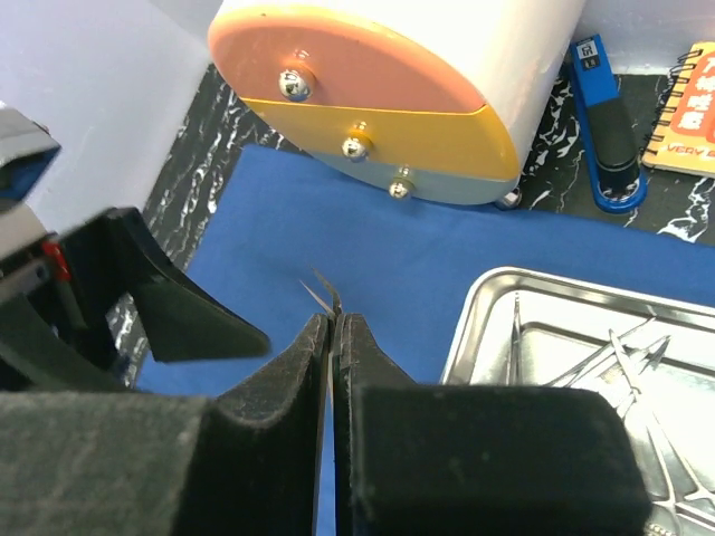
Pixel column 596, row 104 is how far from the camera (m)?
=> 0.332
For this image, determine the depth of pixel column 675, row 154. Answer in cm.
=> 32.7
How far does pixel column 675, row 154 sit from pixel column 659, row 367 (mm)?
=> 160
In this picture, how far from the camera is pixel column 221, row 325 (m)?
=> 0.269
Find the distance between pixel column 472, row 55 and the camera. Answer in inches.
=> 8.9
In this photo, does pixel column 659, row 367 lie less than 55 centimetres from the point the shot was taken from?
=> Yes.
